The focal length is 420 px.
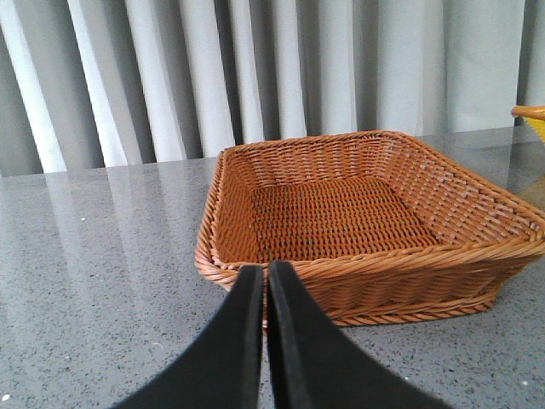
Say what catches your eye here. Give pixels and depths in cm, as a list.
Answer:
- empty brown basket [477, 247]: 25.4 cm

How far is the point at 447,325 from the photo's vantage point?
0.287 meters

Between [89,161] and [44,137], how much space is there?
84 mm

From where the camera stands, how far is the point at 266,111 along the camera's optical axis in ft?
2.525

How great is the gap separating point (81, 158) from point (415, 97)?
2.013 feet

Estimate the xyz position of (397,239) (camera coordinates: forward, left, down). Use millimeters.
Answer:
(389, -115, 48)

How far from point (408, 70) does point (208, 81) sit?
348 mm

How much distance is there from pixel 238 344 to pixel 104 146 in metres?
0.743

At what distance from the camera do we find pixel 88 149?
2.553 feet

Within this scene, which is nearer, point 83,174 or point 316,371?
point 316,371

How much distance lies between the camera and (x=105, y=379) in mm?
267

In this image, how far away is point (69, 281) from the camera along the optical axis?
38.5 cm

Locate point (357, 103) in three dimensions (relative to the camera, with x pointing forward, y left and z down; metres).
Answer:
(0.771, -0.154, -0.155)

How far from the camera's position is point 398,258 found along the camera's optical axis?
248 millimetres

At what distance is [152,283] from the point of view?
1.213 ft

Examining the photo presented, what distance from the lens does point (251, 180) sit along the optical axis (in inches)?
21.30

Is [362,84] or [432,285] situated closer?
[432,285]
